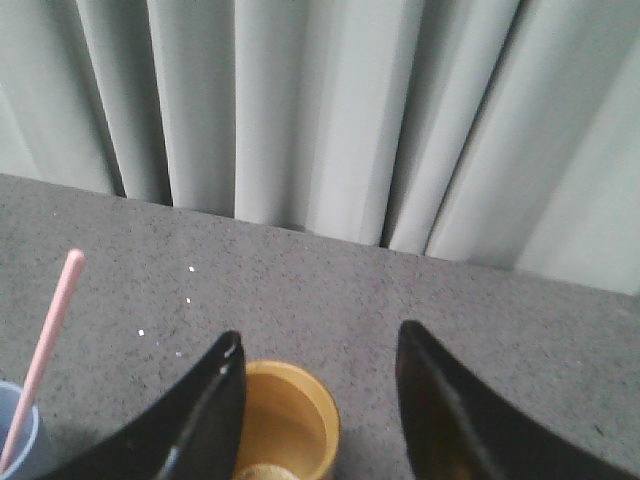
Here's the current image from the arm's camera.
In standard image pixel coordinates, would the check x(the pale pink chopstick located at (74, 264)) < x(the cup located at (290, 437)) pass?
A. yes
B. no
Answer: A. yes
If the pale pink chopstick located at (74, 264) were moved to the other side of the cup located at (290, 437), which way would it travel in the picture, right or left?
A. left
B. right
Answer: B. right
